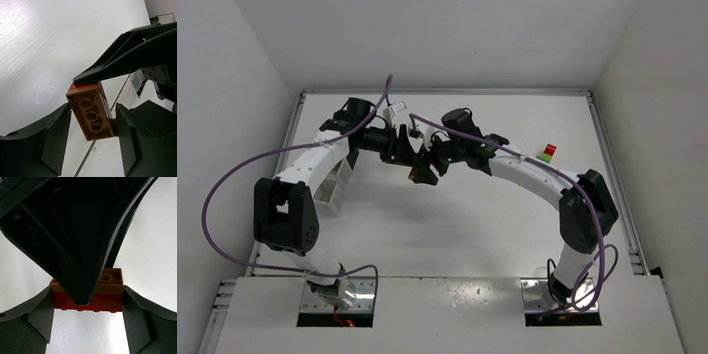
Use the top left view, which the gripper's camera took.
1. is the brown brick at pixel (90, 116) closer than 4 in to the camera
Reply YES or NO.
NO
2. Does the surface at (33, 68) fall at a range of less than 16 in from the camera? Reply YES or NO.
YES
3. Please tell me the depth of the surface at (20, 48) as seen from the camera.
around 10.8 in
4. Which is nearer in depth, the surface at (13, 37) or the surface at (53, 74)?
the surface at (13, 37)
